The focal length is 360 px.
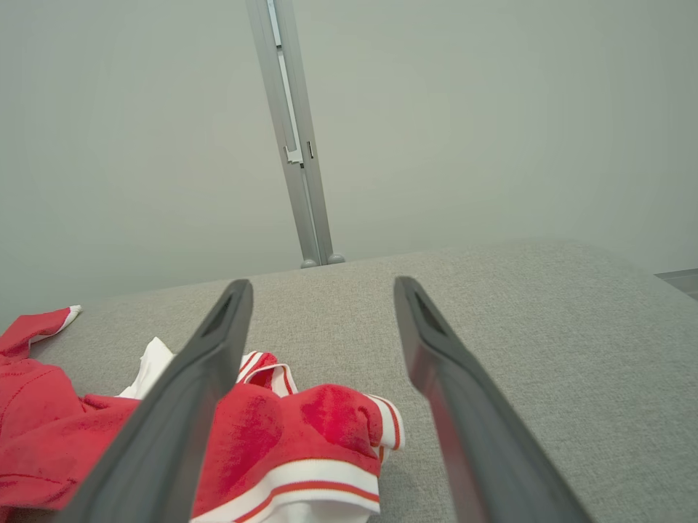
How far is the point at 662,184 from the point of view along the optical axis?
2.679 feet

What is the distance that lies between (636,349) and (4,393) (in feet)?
1.793

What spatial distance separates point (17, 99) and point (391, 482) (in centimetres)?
95.3

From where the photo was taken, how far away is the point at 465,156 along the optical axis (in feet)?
2.526

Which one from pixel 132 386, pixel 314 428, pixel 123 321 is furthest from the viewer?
pixel 123 321

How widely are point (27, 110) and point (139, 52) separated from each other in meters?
0.284

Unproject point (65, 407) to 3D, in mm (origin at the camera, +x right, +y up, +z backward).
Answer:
(-227, -118, -261)

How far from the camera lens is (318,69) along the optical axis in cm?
68.0

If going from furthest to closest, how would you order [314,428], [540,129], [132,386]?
[540,129]
[132,386]
[314,428]

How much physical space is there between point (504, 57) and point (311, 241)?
524mm

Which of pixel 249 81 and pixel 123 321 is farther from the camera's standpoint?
pixel 249 81

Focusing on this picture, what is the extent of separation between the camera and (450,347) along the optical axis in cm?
8.3

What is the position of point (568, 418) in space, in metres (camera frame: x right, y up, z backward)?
(0.155, -0.112, -0.268)

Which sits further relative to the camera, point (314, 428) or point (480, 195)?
point (480, 195)

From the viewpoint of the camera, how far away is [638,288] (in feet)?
1.347

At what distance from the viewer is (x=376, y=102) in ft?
2.338

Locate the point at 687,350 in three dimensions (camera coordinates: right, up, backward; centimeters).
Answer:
(28.2, -7.4, -31.8)

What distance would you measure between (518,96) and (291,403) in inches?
29.54

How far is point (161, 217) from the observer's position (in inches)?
30.77

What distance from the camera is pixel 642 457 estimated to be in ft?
0.786

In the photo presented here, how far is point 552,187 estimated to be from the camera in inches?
31.83

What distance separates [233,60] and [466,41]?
0.436 m

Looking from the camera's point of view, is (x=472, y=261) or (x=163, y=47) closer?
(x=472, y=261)
